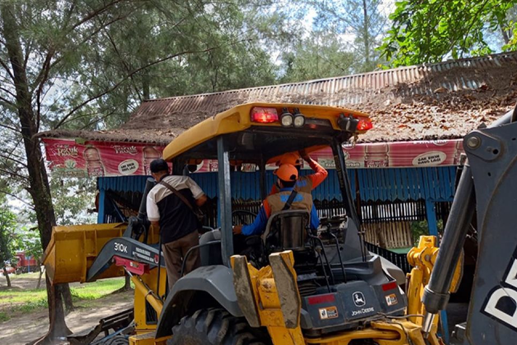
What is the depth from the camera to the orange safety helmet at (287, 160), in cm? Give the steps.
Edges: (273, 159), (300, 162)
True span across the view ≈ 23.3 cm
Span in pixels = √((300 - 273)² + (162 - 159)²) = 27 px
Focal length ≈ 470 px
Distance from the camera = focal length · true span / span in pixels = 470 · 23.3 / 27 = 405.6 cm
